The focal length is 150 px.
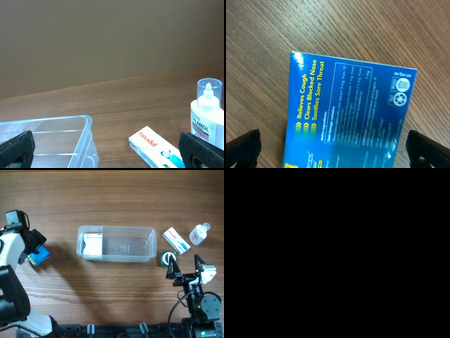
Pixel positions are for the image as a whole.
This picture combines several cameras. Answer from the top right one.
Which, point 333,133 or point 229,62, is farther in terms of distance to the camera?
point 229,62

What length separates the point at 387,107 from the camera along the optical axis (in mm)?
99

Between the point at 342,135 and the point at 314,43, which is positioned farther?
the point at 314,43

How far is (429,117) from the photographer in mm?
133

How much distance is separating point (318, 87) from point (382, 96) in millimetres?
41

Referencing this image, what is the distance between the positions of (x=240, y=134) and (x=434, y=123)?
6.83 inches

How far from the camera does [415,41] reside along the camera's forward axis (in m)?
0.12

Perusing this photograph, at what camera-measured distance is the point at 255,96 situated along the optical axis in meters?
0.13

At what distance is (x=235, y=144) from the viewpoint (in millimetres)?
71

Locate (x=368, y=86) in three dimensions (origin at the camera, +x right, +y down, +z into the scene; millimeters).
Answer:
(19, 2, 96)

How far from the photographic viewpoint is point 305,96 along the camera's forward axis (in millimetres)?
95

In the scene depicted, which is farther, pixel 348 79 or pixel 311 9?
pixel 311 9

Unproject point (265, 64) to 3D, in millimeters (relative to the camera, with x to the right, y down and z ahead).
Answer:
(-60, -16, 124)

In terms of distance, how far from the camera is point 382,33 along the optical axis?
0.398 feet

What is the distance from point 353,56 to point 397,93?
0.152 feet

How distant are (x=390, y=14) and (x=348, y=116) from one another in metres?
0.09

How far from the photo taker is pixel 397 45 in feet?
0.40
